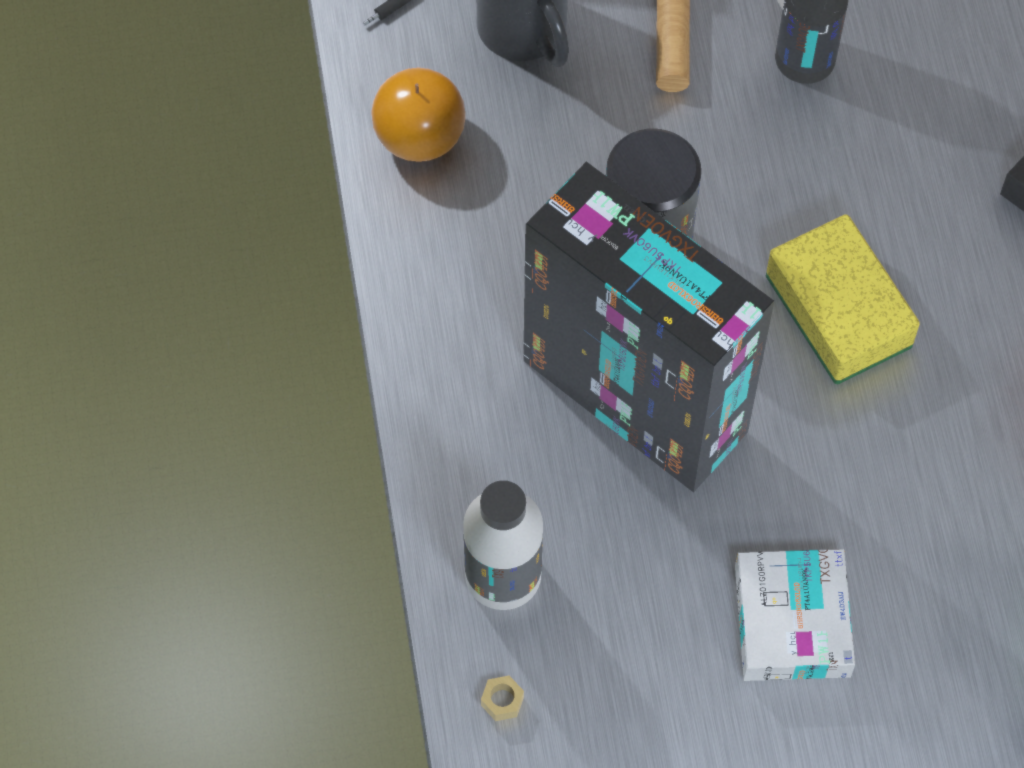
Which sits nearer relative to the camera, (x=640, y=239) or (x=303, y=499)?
(x=640, y=239)

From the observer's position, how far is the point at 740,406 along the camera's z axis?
1854 millimetres

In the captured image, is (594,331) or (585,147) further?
(585,147)

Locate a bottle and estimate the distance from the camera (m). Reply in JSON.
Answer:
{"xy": [503, 546], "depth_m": 1.779}

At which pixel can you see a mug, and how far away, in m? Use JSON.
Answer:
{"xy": [524, 29], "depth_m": 2.017}

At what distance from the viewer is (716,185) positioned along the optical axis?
6.600ft

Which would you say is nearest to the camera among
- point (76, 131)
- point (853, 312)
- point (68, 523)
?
point (853, 312)

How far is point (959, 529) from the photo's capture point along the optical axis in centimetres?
189.6

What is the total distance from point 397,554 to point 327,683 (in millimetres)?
953

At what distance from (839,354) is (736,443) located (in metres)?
0.096

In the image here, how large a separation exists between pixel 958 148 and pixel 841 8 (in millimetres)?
147

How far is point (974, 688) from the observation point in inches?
72.70

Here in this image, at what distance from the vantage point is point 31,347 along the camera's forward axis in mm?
2977

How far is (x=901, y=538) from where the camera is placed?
1.893 m

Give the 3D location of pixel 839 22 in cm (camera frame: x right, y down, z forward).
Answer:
(24.0, -26.4, 198.5)

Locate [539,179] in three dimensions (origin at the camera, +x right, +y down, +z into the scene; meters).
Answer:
(0.020, -0.152, 2.013)

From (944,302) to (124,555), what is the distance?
1.182m

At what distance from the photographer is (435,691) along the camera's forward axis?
1.844 m

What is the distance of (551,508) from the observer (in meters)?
1.902
